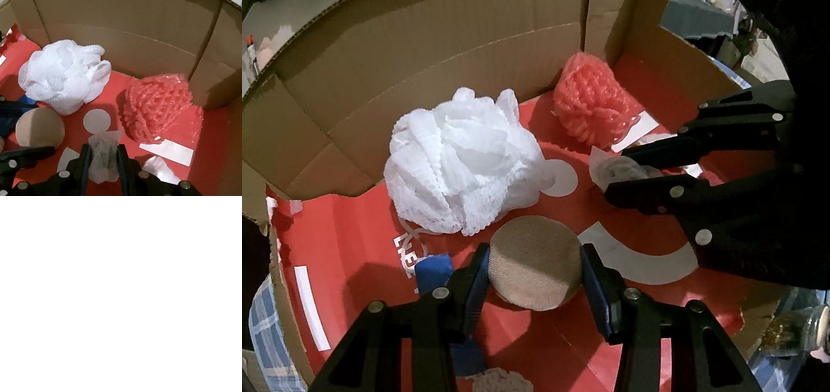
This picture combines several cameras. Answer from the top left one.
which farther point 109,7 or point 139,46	Point 139,46.
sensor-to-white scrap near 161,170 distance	11.0 centimetres.
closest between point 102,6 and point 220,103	Point 102,6.
